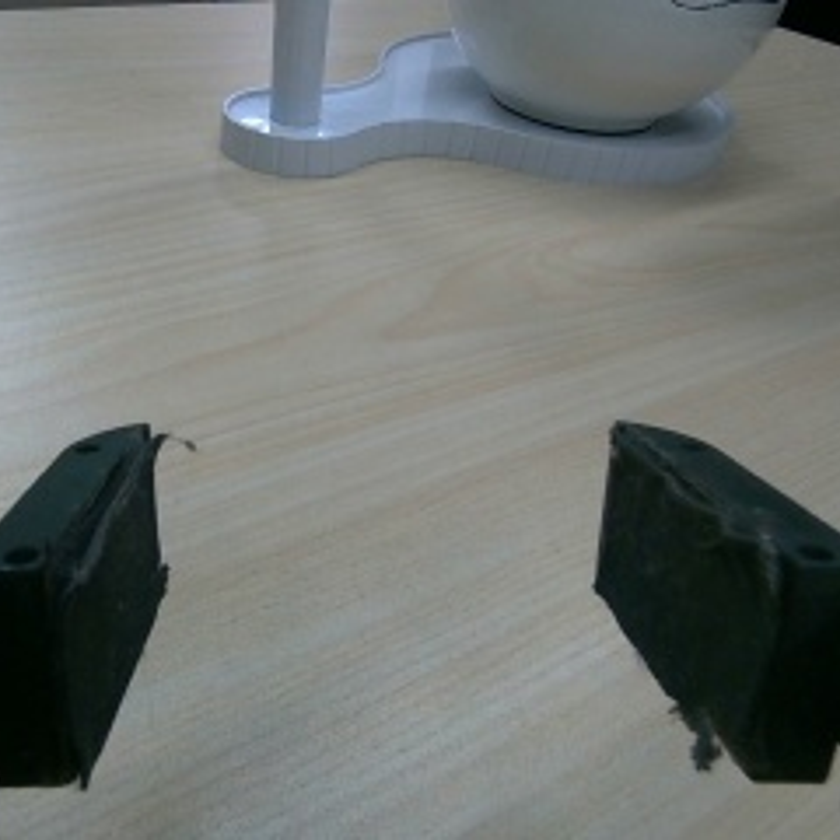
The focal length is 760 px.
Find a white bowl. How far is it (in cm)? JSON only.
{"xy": [596, 64], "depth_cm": 28.3}
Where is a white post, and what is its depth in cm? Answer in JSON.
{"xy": [299, 40], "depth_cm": 27.9}
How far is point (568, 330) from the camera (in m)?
0.229
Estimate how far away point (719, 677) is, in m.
0.074
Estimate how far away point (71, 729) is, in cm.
6.8
